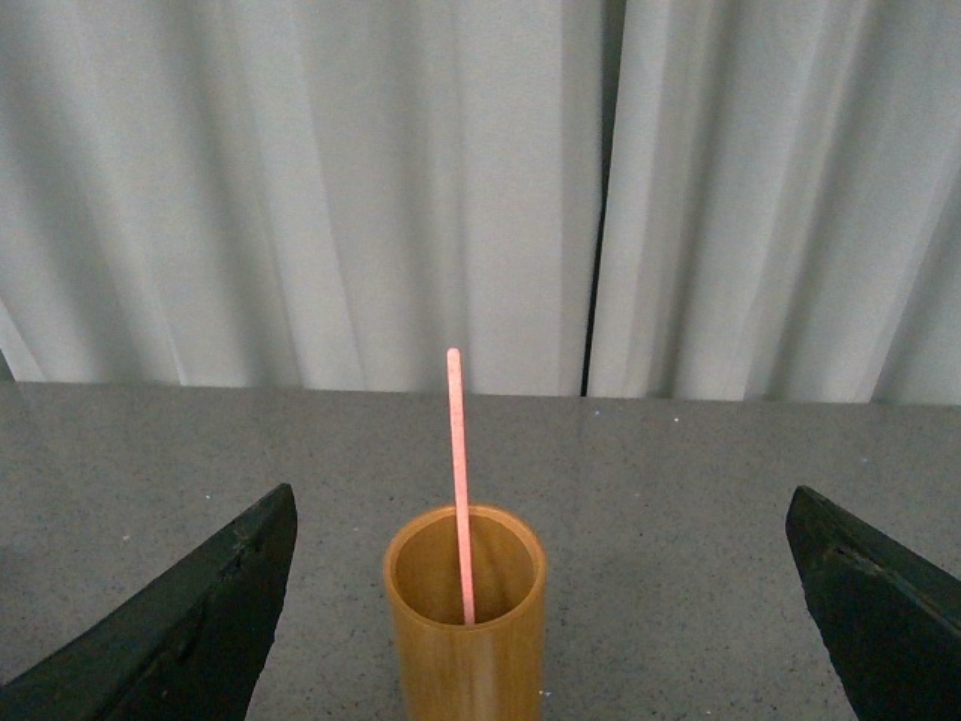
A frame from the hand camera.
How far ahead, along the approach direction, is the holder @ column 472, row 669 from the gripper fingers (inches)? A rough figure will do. roughly 3 inches
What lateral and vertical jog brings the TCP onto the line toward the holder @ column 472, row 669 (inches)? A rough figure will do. left by 0 inches / down by 7 inches
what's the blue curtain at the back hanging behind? The curtain is light grey, not blue; it hangs behind the grey surface.
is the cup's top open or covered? The top of the cup is open.
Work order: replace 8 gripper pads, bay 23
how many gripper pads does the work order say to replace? The work order says to replace 8 gripper pads.
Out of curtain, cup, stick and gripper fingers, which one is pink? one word Stick
